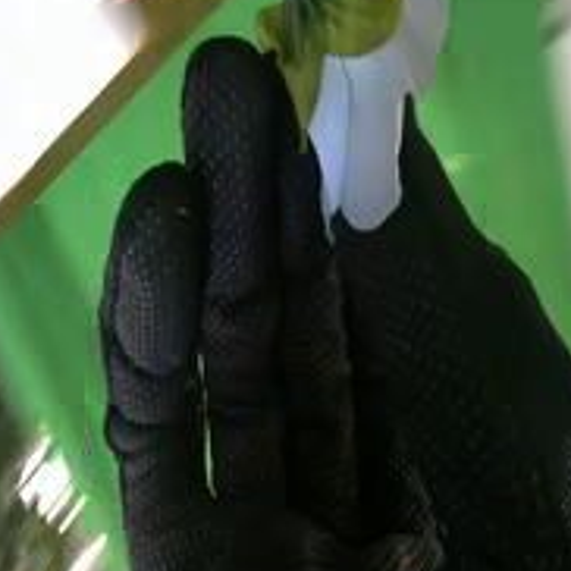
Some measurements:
Q1. I need to know which is nearer the camera, the surface at [86, 120] or the surface at [83, 359].
A1. The surface at [86, 120]

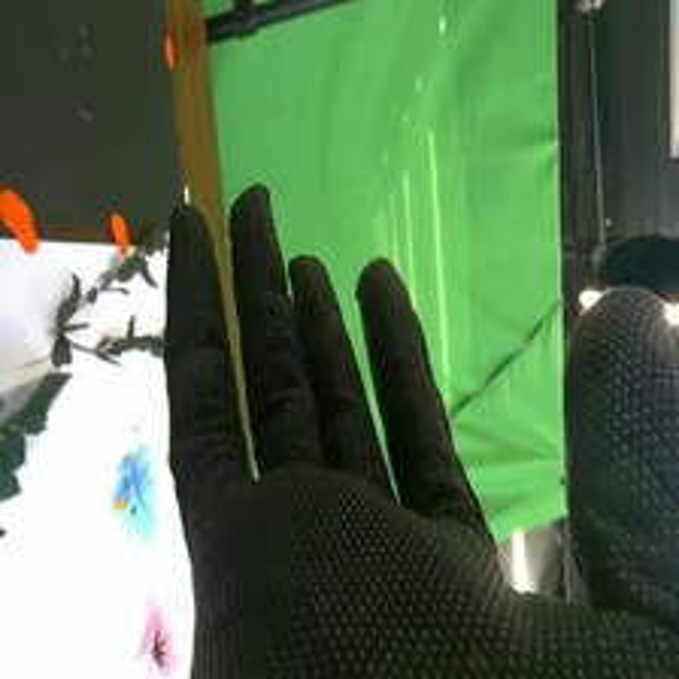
Q2. I need to know which is nearer the camera, the surface at [13, 401] or the surface at [80, 122].
A2. The surface at [13, 401]

